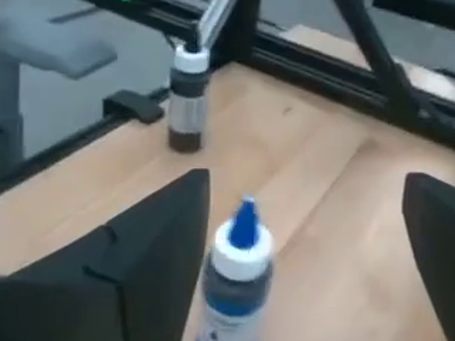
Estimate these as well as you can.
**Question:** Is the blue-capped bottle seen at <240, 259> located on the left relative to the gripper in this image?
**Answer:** yep

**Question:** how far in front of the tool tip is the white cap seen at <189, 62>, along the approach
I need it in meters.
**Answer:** 0.268m

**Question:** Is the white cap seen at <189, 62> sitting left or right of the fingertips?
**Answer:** left

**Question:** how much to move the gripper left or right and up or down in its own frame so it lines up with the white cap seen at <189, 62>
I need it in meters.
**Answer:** left by 0.079m; down by 0.041m

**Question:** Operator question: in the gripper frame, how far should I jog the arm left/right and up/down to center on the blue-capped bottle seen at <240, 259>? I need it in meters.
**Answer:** left by 0.025m; down by 0.083m

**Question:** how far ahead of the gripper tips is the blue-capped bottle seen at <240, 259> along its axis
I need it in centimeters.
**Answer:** 7.6cm

